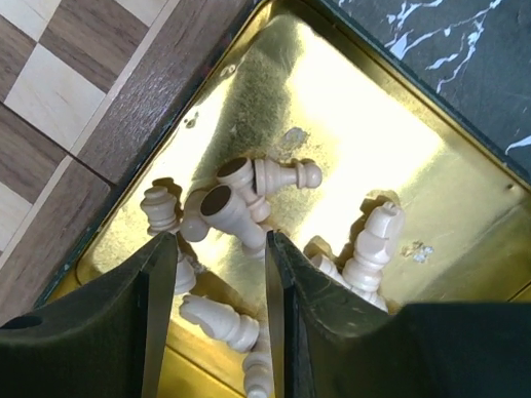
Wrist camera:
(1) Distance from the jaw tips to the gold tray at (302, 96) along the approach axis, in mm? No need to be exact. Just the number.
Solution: 62
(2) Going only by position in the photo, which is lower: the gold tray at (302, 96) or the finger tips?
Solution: the finger tips
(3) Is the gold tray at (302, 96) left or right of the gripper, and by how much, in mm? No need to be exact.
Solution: right: 34
